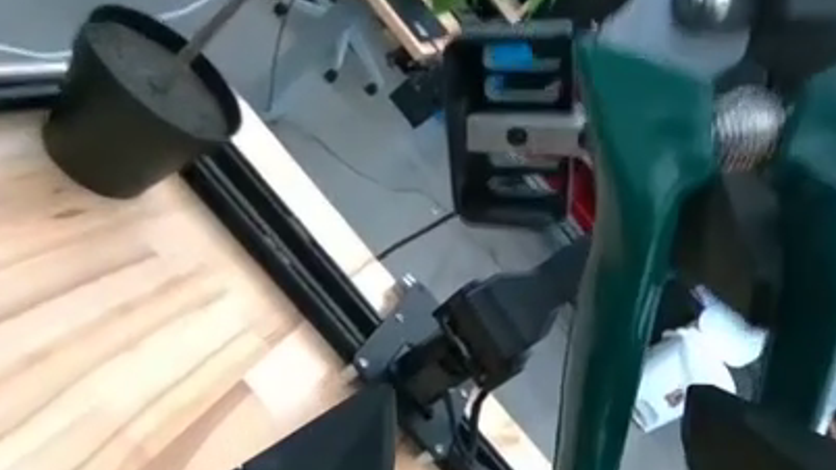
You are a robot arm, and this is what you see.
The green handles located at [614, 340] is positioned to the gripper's right.
